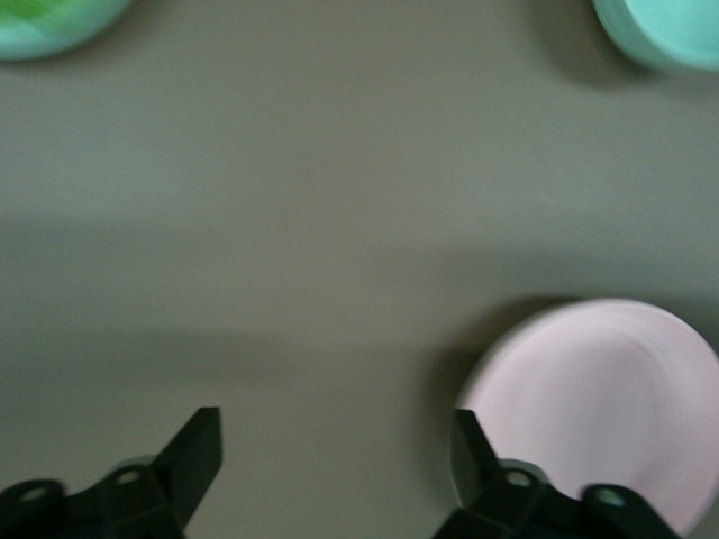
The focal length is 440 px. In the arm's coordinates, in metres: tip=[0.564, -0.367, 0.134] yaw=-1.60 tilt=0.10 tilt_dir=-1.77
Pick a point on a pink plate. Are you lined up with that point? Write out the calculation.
Pink plate: at (600, 392)
Where the gripper would land: (329, 346)
Gap right in the image ≈ 0.189 m
Gap up in the image ≈ -0.038 m
Image right, in the arm's axes = (cos(yaw), sin(yaw)) = (cos(-1.60), sin(-1.60)) = (-0.029, -1.000)
Image up, in the arm's axes = (-sin(yaw), cos(yaw)) = (1.000, -0.029)
Move = gap right * image right + gap up * image up = 0.189 * (-0.029, -1.000) + (-0.038) * (1.000, -0.029) = (-0.043, -0.188) m
Goal = tip + move = (0.564, -0.367) + (-0.043, -0.188) = (0.521, -0.555) m
Length of the move = sqrt((-0.043)^2 + (-0.188)^2) = 0.193 m
Lined up (within 0.02 m)? 0.193 >= 0.02, so no
